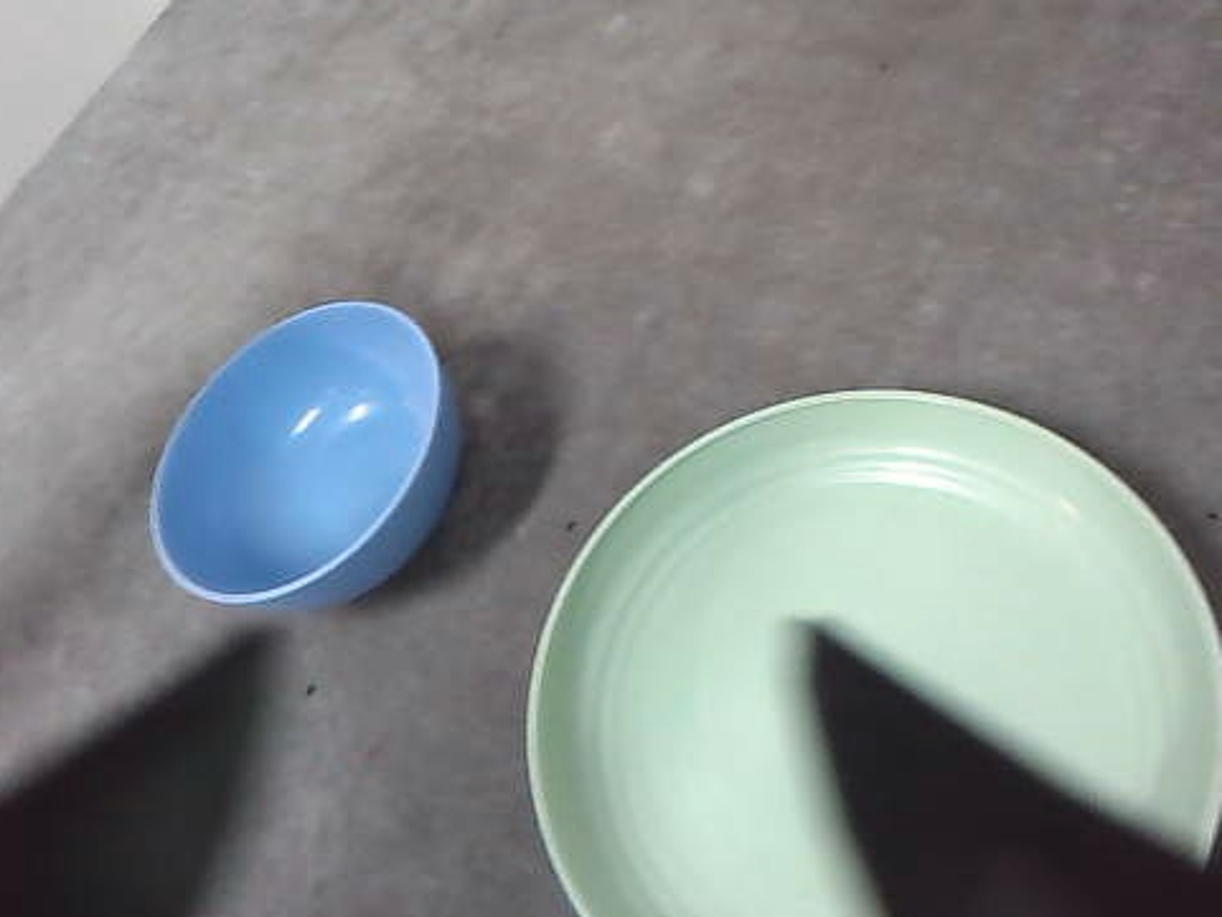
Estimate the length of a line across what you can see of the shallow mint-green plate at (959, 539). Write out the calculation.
True size: about 19.9 cm
Edge pixels: (541, 830), (1176, 545)
Size in pixels = sqrt((1176 - 541)^2 + (830 - 545)^2) = 696 px
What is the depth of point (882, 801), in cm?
9.3
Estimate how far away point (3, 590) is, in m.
0.570
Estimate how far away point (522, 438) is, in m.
0.474
